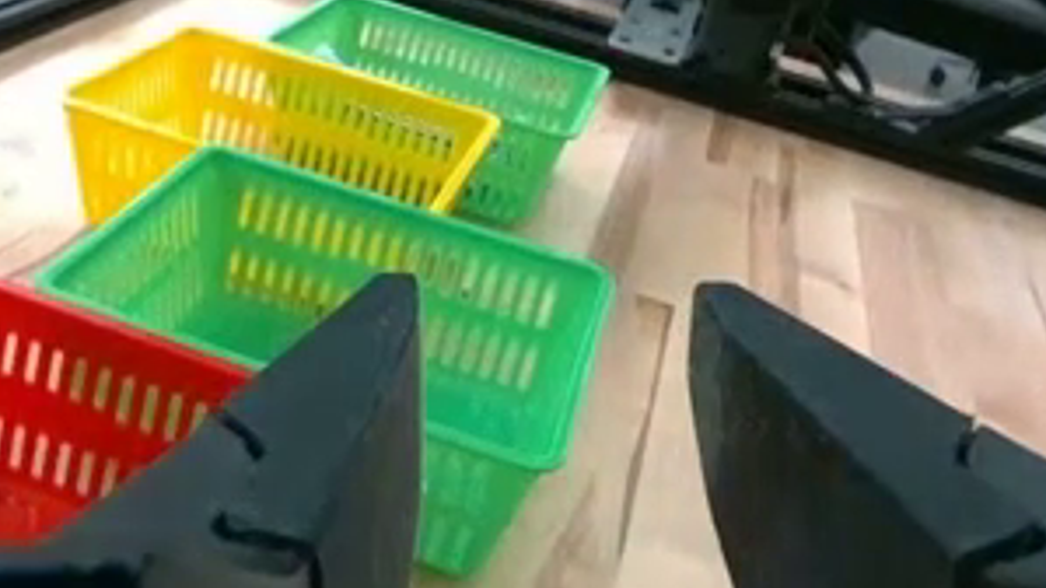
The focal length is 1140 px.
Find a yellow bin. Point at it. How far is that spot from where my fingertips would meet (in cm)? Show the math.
Where the fingertips would meet: pixel (570, 331), depth ≈ 11.0 cm
Yellow bin: pixel (218, 89), depth ≈ 56.8 cm
Ahead = object depth − fingertip depth = 56.8 − 11.0 = 45.8 cm
Right of the fingertips ≈ -13.4 cm
Down from the fingertips ≈ -4.1 cm
Straight-line distance = √(ahead² + right² + down²) = √(45.8² + (-13.4)² + (-4.1)²) = 47.9 cm
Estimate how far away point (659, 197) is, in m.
0.706
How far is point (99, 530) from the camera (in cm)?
6.1
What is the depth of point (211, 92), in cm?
56.9
